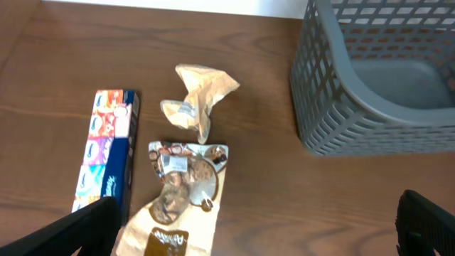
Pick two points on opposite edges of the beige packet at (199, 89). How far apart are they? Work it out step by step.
Real size ~ 15.0 cm
Edges: (177, 126), (212, 68)
Size in pixels = sqrt((212 - 177)**2 + (126 - 68)**2) = 68 px
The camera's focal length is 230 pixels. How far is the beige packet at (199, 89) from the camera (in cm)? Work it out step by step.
Depth = focal length * real size / size in pixels = 230 * 15.0 / 68 = 50.7 cm
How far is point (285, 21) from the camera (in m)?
0.636
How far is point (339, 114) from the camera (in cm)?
29.1
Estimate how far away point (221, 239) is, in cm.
41.6
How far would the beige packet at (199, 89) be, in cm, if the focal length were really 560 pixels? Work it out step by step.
Depth = focal length * real size / size in pixels = 560 * 15.0 / 68 = 123.5 cm
